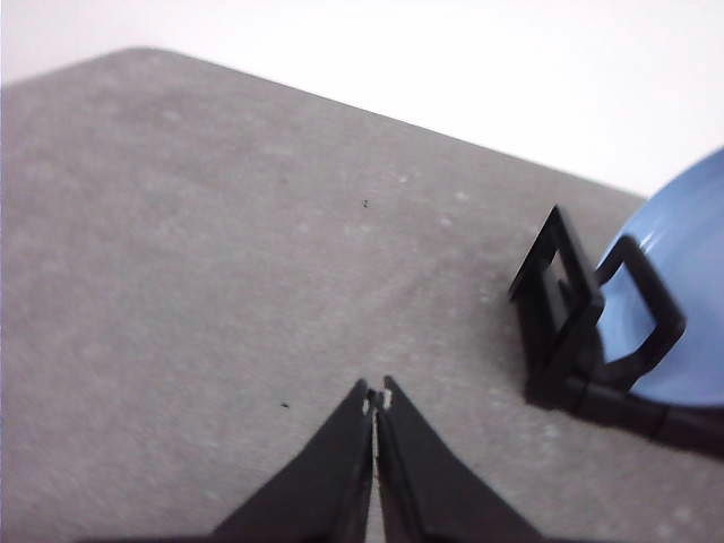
[request] Which would the camera see as farther away: the surface at (x=263, y=458) or the surface at (x=347, y=215)?
[reply] The surface at (x=347, y=215).
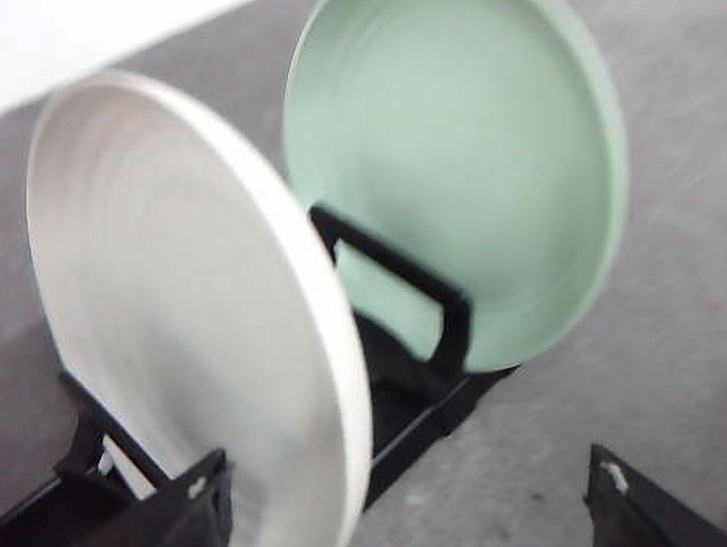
[request] Which would the camera see as farther away: the surface at (x=354, y=201) or the surface at (x=553, y=468)?
[reply] The surface at (x=354, y=201).
